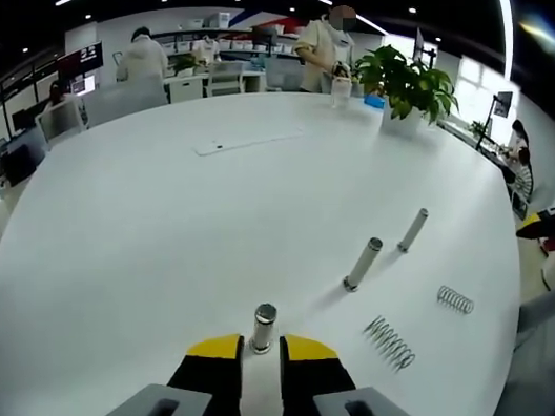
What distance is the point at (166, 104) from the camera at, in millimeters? Depth: 1021 millimeters.
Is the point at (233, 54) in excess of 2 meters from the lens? yes
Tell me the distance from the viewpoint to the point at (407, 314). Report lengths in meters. Estimated at 0.168 meters.
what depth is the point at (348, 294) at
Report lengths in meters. Approximately 0.185 meters.
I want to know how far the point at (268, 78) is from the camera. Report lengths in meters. Approximately 2.123 meters.
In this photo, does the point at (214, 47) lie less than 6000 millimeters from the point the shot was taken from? yes
